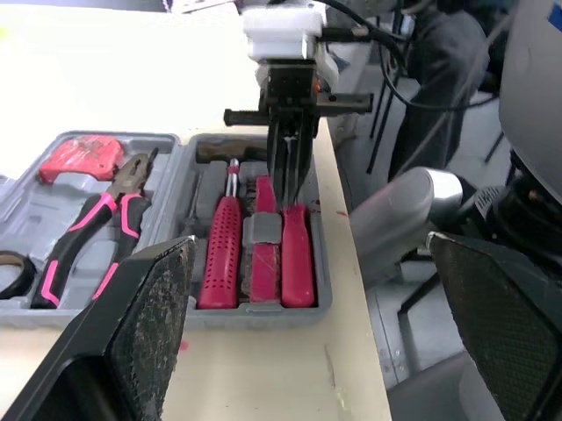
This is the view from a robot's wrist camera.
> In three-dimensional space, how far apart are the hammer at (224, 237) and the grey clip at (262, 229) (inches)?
1.1 in or so.
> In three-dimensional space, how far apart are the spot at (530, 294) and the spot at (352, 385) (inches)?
6.0 in or so.
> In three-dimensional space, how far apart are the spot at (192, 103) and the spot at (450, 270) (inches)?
15.5 in or so.
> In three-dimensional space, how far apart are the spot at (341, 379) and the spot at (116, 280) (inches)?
6.4 in or so.
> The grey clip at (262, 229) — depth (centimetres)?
It's roughly 24.7 cm from the lens.
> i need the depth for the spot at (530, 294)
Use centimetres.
It's roughly 6.4 cm from the lens.
